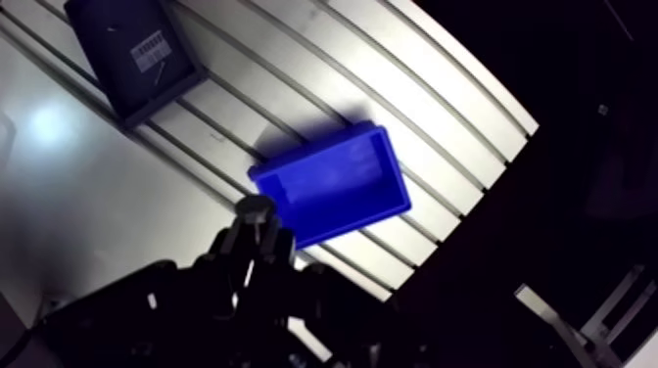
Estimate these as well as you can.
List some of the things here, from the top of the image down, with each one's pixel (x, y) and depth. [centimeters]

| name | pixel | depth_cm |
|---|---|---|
| dark gray plastic bin | [142, 59] | 41.9 |
| blue plastic bin | [348, 180] | 48.5 |

